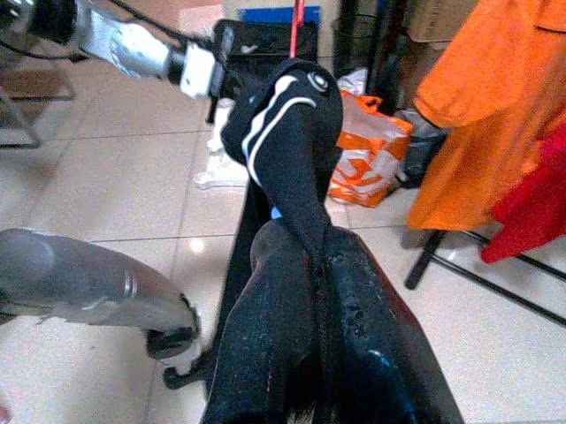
Operator: What is the true 3D distance from the surface at [453, 63] to the surface at [40, 215]? Reply in plain English.
Robot: Straight line: 123.4 centimetres.
Operator: Measure how far the surface at [230, 85] and the surface at [42, 236] are from each other. Reply in plain English.
Robot: About 27.2 centimetres.
Operator: The surface at [520, 154] or the surface at [453, 63], farther from camera? Reply in plain English.
Robot: The surface at [520, 154] is deeper.
Operator: Give the depth of the surface at [493, 180] relative to the camera. Reply in plain English.
Robot: 74.4 centimetres from the camera.
Operator: Find the depth of the surface at [230, 85]. Reply in plain English.
Robot: It's roughly 40.1 centimetres from the lens.
Operator: How far does the camera sit from the surface at [40, 215]? Reply in plain English.
Robot: 115.4 centimetres.
Operator: Depth-wise, which is further back, the surface at [447, 93] or the surface at [42, 236]? Reply in plain English.
Robot: I'd go with the surface at [447, 93].
